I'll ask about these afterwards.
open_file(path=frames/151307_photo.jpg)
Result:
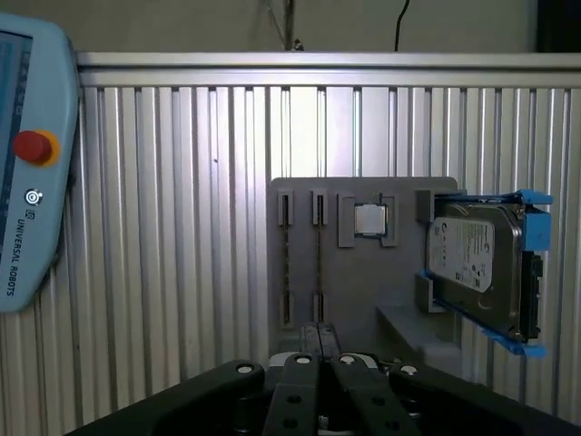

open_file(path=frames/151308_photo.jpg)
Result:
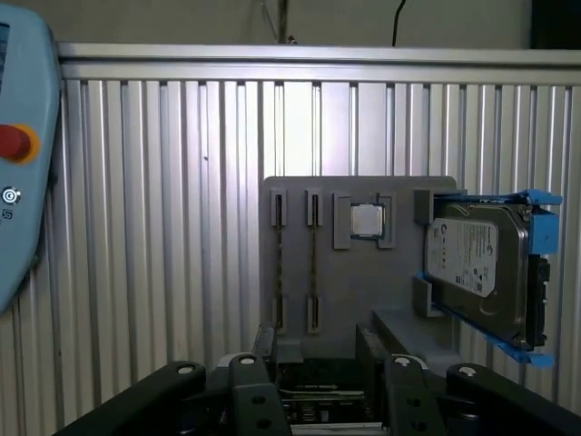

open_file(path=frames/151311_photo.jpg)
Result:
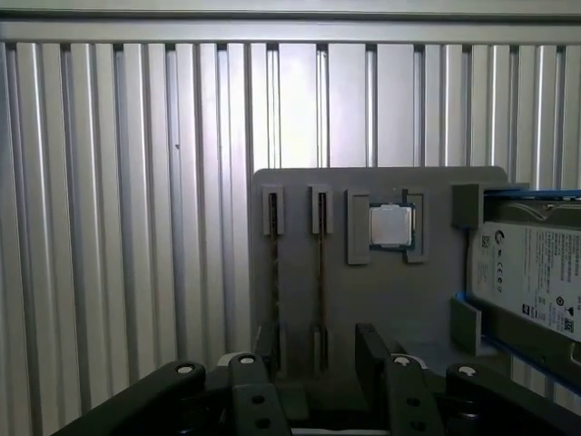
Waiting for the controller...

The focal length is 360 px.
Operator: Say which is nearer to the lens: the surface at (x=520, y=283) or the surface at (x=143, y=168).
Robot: The surface at (x=520, y=283).
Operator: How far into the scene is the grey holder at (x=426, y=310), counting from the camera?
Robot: About 29.3 cm.
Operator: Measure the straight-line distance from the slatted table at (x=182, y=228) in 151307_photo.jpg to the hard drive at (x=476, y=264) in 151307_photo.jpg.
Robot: About 29.3 cm.
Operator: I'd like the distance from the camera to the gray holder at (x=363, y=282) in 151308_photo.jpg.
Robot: About 38.3 cm.
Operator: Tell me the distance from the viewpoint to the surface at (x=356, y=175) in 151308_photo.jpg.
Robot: About 38.1 cm.
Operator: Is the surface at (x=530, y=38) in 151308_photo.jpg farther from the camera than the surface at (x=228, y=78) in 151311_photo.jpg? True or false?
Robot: True.
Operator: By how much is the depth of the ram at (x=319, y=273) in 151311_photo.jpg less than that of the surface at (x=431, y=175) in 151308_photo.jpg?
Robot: 9.9 cm.
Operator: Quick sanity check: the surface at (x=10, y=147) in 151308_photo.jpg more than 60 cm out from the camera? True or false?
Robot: False.
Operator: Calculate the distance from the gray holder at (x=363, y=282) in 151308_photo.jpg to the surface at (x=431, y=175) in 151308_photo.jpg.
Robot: About 13.6 cm.
